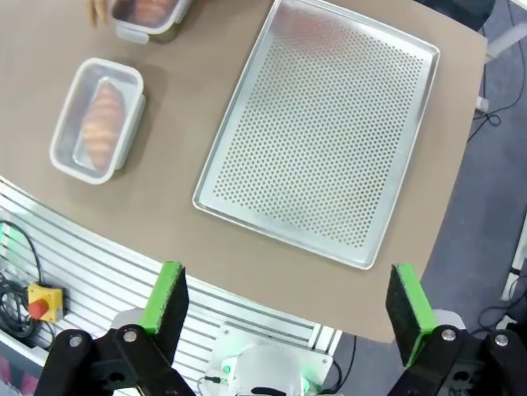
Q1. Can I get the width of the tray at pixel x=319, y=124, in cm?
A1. Around 31.0 cm

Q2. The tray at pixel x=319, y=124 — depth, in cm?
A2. Around 58.1 cm

